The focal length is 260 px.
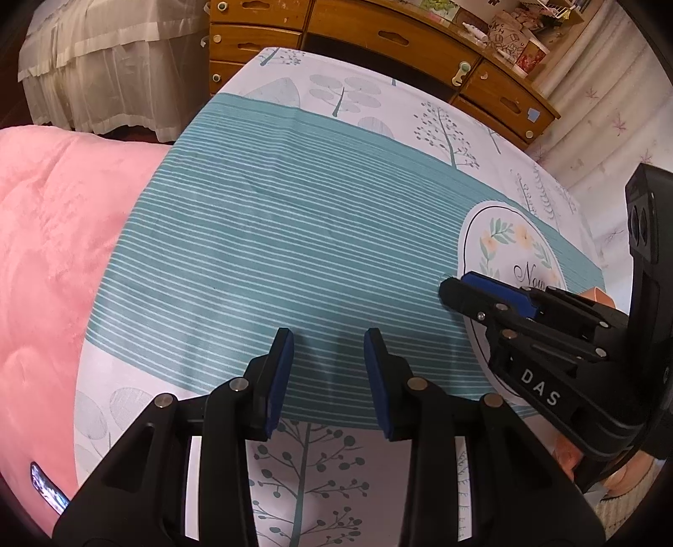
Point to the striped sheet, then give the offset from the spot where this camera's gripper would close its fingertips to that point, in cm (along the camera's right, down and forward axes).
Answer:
(274, 236), offset (-3.3, -5.2, 2.0)

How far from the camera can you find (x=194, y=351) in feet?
0.38

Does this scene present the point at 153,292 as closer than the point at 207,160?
Yes

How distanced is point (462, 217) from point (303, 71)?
0.764ft

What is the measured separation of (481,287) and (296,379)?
12.9cm

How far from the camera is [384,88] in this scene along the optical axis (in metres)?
0.26

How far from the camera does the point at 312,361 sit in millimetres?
130

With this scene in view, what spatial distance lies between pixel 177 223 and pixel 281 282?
2.99 inches

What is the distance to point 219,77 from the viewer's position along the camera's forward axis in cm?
68.2

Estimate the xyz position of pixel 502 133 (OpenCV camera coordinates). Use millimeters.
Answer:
(589, -449, 652)

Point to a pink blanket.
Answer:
(46,253)

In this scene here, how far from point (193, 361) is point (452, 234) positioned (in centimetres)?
19.8

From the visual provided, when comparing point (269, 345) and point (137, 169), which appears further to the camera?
point (137, 169)

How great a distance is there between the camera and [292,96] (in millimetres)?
208

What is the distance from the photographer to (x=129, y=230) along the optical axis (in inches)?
5.00

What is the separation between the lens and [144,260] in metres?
0.12

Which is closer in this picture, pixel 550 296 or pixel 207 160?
pixel 550 296

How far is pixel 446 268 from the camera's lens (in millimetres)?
174

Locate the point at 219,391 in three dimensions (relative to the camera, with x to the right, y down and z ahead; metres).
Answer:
(-0.035, 0.040, 0.070)
